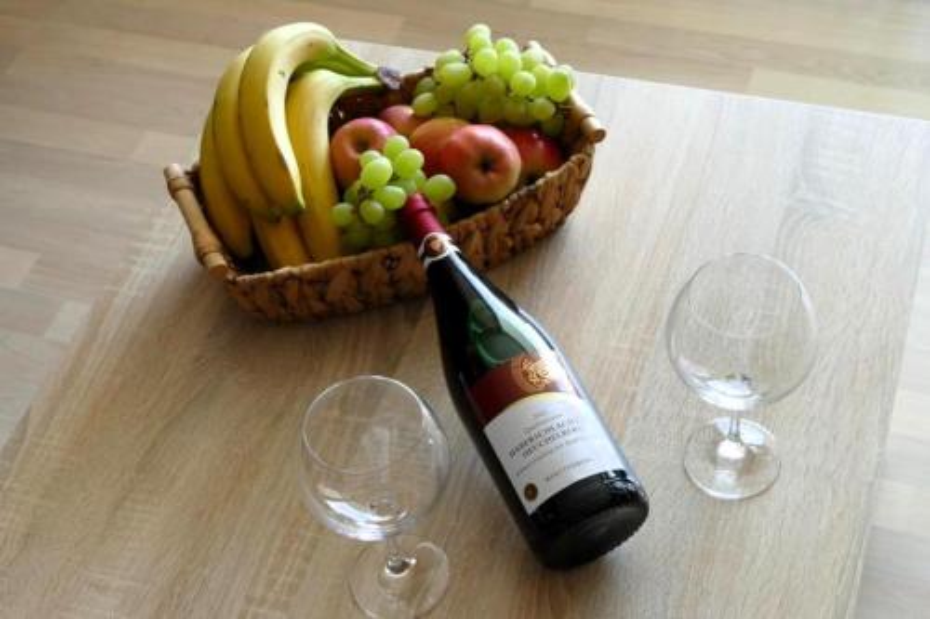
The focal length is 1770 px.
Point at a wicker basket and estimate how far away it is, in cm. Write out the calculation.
Pixel: (397, 259)
Opposite edges: (211, 274), (583, 184)
Size in pixels = sqrt((583 - 211)^2 + (274 - 184)^2) = 383 px
Real size ≈ 29.9 cm
Distance from the camera = focal length * real size / size in pixels = 1770 * 29.9 / 383 = 138.2 cm
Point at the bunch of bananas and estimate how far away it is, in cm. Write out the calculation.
Pixel: (278, 144)
Opposite edges: (268, 263), (300, 23)
Size in pixels = sqrt((300 - 268)^2 + (263 - 23)^2) = 242 px
Real size ≈ 19.2 cm
Distance from the camera = focal length * real size / size in pixels = 1770 * 19.2 / 242 = 140.4 cm
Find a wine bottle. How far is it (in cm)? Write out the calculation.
Pixel: (527, 409)
Opposite edges: (408, 201), (605, 551)
Size in pixels = sqrt((605 - 408)^2 + (551 - 201)^2) = 402 px
Real size ≈ 27.8 cm
Distance from the camera = focal length * real size / size in pixels = 1770 * 27.8 / 402 = 122.4 cm
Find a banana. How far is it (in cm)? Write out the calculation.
Pixel: (272, 103)
Opposite edges: (276, 210), (300, 23)
Size in pixels = sqrt((300 - 276)^2 + (210 - 23)^2) = 189 px
Real size ≈ 15.0 cm
Distance from the camera = focal length * real size / size in pixels = 1770 * 15.0 / 189 = 140.5 cm
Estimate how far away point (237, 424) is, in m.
1.36
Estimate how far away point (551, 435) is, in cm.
121.4
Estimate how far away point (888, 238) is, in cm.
140.7
